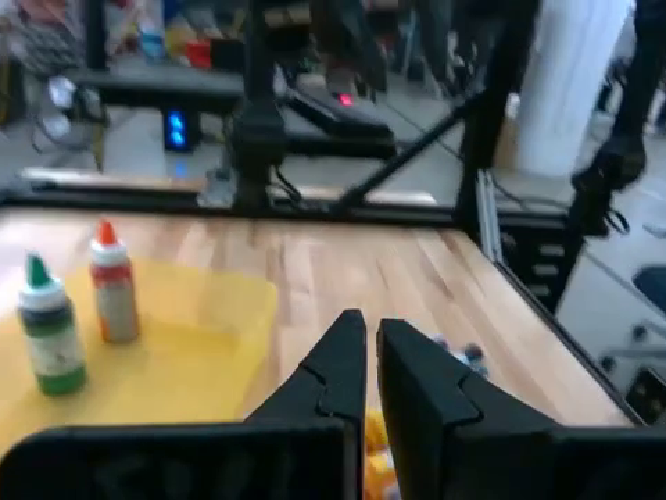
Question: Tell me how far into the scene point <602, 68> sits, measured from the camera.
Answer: Depth: 3.75 m.

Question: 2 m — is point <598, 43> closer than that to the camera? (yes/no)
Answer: No

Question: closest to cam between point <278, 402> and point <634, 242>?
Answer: Point <278, 402> is closest.

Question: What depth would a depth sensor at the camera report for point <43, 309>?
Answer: 0.33 m.

